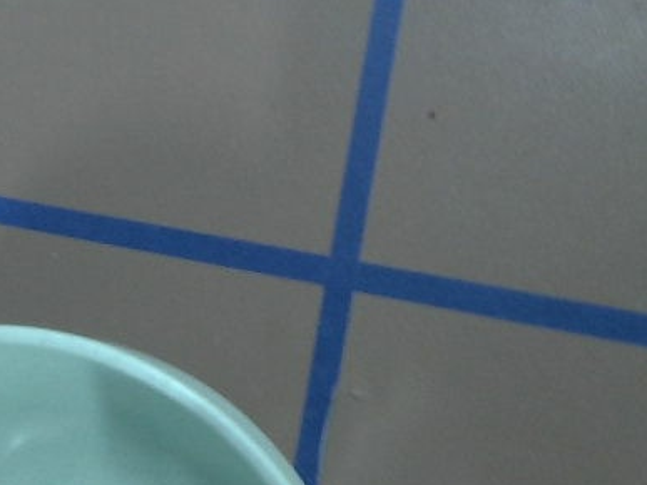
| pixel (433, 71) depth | 26 cm |
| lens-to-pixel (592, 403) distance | 25 cm |
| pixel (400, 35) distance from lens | 26 cm |
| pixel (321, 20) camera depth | 27 cm |
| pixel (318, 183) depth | 26 cm |
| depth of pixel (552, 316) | 25 cm |
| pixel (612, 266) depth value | 25 cm |
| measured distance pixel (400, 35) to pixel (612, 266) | 10 cm |
